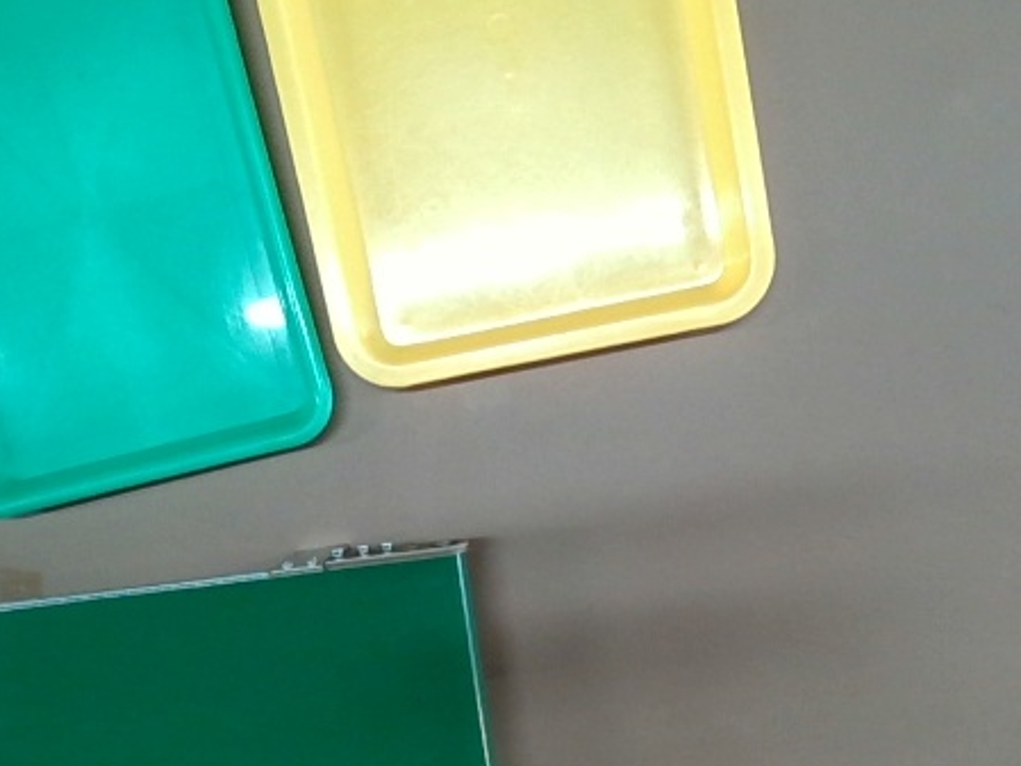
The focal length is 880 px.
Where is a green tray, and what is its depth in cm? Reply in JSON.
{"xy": [44, 126], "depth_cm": 53.7}
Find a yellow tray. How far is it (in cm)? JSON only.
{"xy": [524, 144], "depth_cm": 53.1}
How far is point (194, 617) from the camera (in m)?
0.511
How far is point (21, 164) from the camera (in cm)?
54.1
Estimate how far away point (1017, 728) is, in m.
0.582
